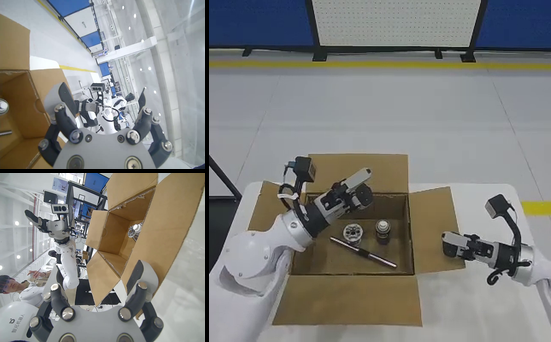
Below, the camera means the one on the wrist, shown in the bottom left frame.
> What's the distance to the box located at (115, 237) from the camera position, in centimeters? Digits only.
48.0
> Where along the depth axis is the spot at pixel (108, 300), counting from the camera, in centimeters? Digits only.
94.3
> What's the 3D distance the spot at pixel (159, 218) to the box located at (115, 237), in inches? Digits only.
13.7
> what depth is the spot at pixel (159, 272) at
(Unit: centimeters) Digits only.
11.5
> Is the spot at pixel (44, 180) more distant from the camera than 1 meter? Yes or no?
Yes
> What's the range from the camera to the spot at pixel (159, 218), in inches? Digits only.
5.4
